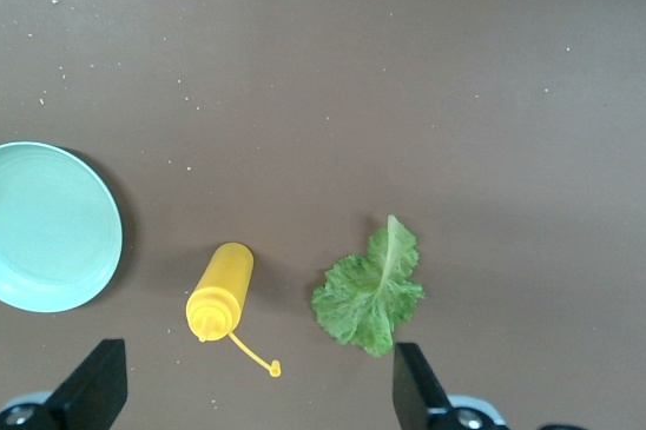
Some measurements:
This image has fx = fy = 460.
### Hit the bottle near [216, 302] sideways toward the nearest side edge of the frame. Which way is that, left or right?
left

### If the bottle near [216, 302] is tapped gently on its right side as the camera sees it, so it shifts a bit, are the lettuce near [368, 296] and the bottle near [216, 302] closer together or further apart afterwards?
further apart

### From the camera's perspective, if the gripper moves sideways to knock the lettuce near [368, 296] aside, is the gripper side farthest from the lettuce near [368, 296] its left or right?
left

